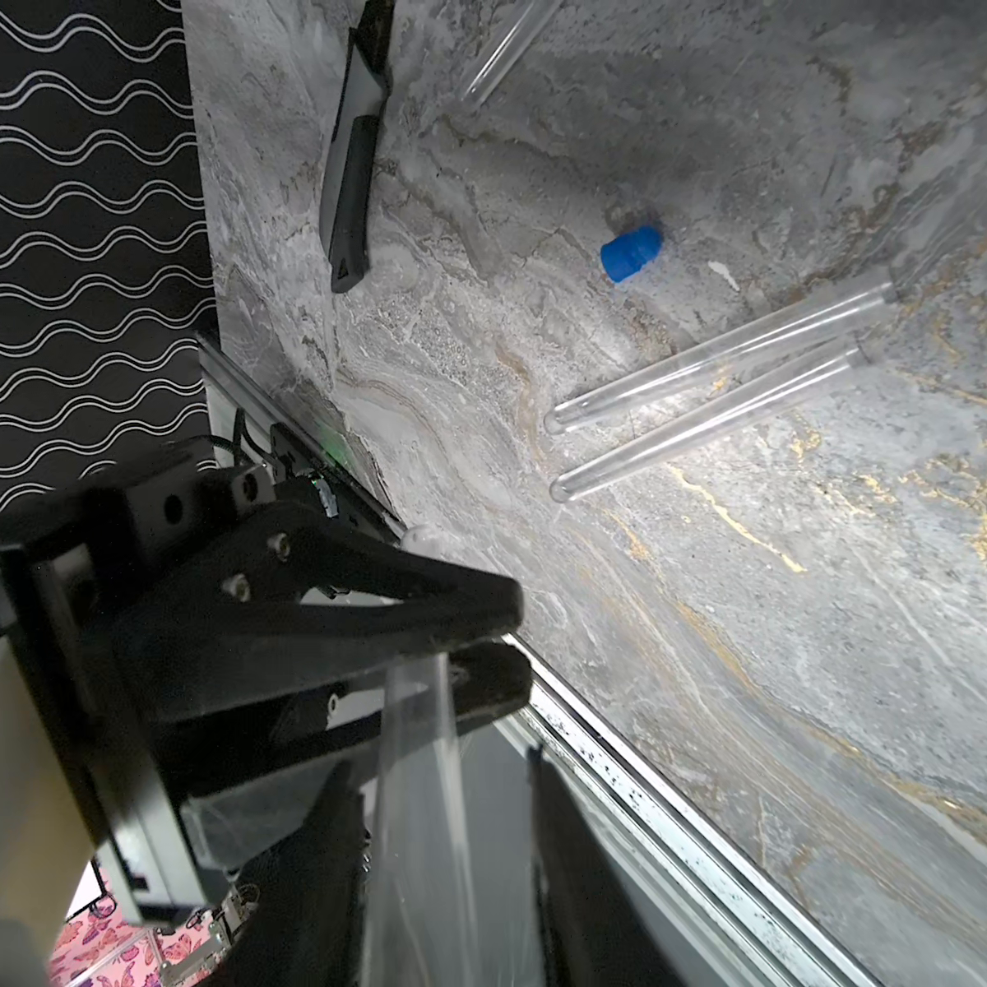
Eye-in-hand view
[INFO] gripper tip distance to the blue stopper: 7.9 in
